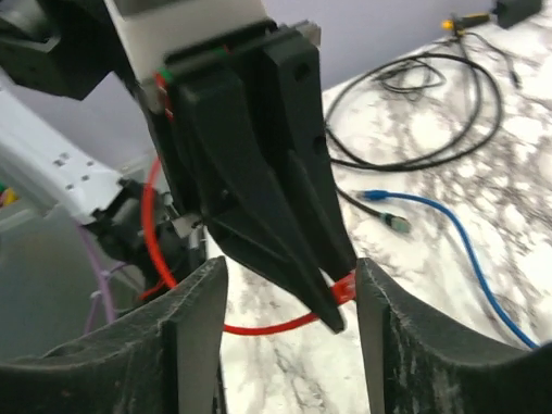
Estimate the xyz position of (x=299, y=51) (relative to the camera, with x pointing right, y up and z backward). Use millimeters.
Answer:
(9, 59, -162)

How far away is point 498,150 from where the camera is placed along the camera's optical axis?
521mm

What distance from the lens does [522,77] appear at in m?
0.584

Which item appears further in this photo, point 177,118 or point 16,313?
point 16,313

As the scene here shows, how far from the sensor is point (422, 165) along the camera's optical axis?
0.549 m

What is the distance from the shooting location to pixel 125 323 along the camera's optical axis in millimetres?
92

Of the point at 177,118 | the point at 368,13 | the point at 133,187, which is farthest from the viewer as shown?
the point at 368,13

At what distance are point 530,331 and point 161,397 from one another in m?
0.403

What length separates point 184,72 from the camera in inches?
6.11

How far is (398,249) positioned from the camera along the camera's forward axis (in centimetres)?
48.9

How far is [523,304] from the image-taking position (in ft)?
1.299

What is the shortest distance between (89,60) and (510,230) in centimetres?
42.7

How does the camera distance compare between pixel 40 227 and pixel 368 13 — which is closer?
pixel 368 13

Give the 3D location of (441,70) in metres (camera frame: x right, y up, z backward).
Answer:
(0.264, 0.218, -0.661)

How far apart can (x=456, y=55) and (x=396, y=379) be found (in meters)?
0.704

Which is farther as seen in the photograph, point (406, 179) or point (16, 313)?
point (16, 313)

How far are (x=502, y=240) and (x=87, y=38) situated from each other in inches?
16.73

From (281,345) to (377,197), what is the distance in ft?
0.712

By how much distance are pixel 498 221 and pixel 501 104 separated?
0.197 metres

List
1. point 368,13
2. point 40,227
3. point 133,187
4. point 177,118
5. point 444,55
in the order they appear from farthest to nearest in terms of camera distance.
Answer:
point 40,227 > point 368,13 > point 444,55 > point 133,187 > point 177,118

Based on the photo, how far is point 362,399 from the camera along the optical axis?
40.1cm

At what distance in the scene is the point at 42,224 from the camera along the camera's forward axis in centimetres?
78.3

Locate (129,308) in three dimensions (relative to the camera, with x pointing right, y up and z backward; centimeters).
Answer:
(-19.7, -13.7, -58.8)
